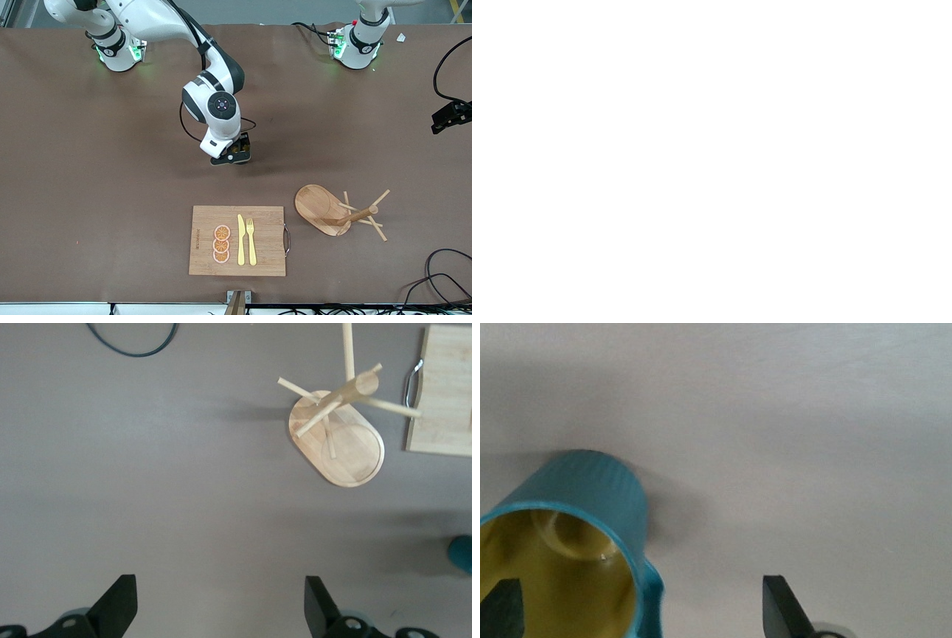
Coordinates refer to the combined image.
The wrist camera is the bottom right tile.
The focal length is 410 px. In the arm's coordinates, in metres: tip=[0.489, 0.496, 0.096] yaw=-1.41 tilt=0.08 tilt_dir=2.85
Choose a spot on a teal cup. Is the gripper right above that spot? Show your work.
Teal cup: pixel (583, 496)
Going straight down, the gripper lands at: (648, 555)
Gap right in the image ~ -0.029 m
Gap up in the image ~ 0.029 m
Image right, in the arm's axes = (cos(yaw), sin(yaw)) = (cos(-1.41), sin(-1.41)) = (0.160, -0.987)
Image up, in the arm's axes = (-sin(yaw), cos(yaw)) = (0.987, 0.160)
Move = gap right * image right + gap up * image up = -0.029 * (0.160, -0.987) + 0.029 * (0.987, 0.160) = (0.024, 0.033) m
New position = tip + move = (0.489, 0.496) + (0.024, 0.033) = (0.513, 0.529) m
Distance to move = sqrt(0.024**2 + 0.033**2) = 0.041 m
Lined up (within 0.02 m)? 0.041 >= 0.02, so no
